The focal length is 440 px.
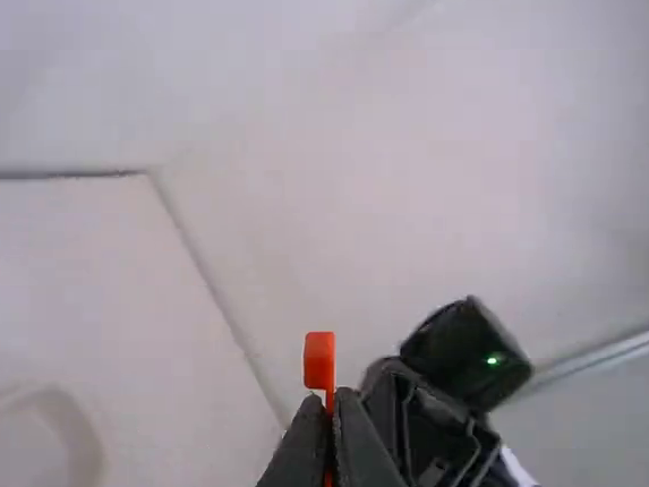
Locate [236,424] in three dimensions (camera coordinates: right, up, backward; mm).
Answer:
(-174, -356, -862)

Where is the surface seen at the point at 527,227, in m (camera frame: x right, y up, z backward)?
(0.424, 0.034, -0.919)

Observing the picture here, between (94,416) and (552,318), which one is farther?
(552,318)

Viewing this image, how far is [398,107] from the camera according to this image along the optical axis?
92.0 centimetres

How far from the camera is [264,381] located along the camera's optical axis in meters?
1.04

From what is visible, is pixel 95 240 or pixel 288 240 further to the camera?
pixel 288 240

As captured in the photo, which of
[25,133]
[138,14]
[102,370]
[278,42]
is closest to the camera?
[138,14]

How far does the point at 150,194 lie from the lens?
969 mm

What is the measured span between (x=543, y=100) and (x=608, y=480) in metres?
0.84

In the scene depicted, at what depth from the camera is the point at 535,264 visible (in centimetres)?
92.8

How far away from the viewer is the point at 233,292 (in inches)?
40.41

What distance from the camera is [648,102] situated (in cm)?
85.7

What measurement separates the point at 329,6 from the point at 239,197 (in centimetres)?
46.0

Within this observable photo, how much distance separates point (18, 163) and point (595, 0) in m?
1.03

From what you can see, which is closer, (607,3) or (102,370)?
(102,370)

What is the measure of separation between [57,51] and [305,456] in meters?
0.49

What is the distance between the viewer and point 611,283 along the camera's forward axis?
0.91 meters

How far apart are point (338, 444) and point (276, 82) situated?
886 mm

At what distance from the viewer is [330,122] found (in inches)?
37.15

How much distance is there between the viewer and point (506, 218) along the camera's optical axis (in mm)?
922

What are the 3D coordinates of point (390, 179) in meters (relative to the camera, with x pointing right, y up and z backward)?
(0.139, 0.136, -0.943)

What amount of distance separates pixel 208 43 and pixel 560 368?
3.013ft

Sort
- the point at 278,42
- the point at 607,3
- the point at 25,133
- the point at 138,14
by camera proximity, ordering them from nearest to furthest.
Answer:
the point at 138,14, the point at 25,133, the point at 278,42, the point at 607,3
